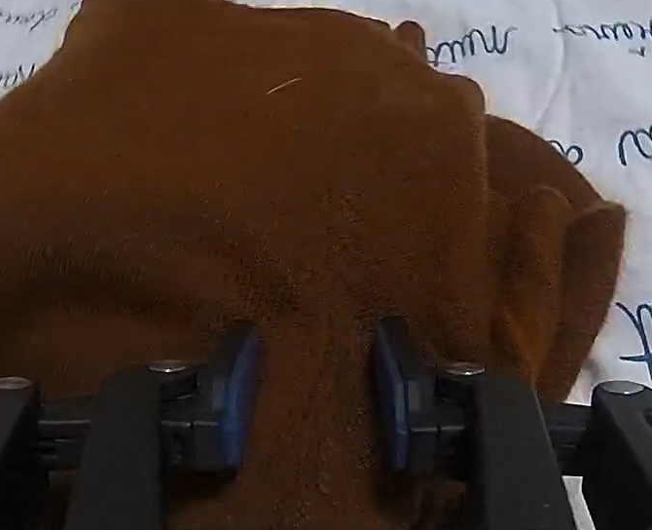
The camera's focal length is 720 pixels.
**What is the true 3D distance from point [85, 299] to point [110, 513]?
1. 4.5 centimetres
2. 9.2 centimetres**
2

**Is point [496, 331] more distant from the camera than 6.6 centimetres?
1. No
2. Yes**
2

**How long would a straight line from point [109, 466] to point [354, 203] be?
1. 9.2 centimetres
2. 5.8 centimetres**
1

**Please tell me the depth of point [85, 299] as seen from the camera.
1. 2.0 centimetres
2. 7.8 centimetres
3. 4.0 centimetres
4. 15.2 centimetres**
4

**Which of point [109, 466] and point [354, 203] is the camera farther from?
1. point [109, 466]
2. point [354, 203]**
2

**how about point [101, 262], is it farther than 7 centimetres from the camera
1. No
2. Yes**
2

